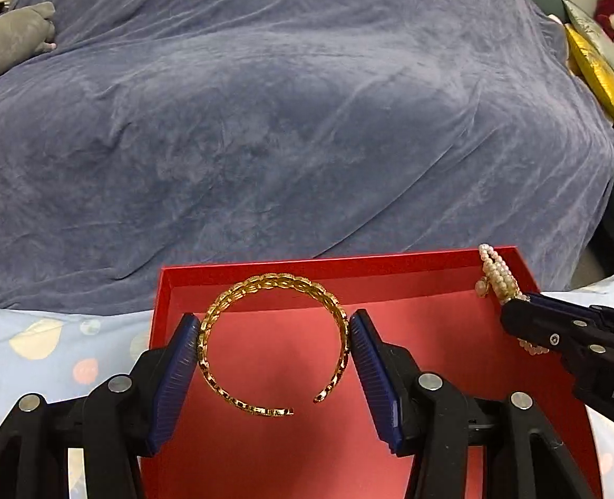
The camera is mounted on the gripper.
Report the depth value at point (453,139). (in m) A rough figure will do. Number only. 0.57
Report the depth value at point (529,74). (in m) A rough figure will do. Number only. 0.71
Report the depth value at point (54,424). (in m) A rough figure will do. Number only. 0.06
